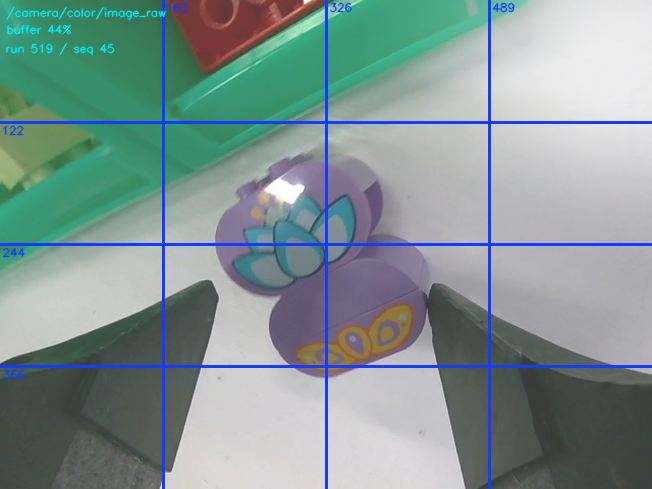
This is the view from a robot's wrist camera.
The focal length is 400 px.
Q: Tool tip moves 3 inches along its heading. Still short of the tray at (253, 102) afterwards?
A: Nope
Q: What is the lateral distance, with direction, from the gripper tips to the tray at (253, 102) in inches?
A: Left 0.8 inches
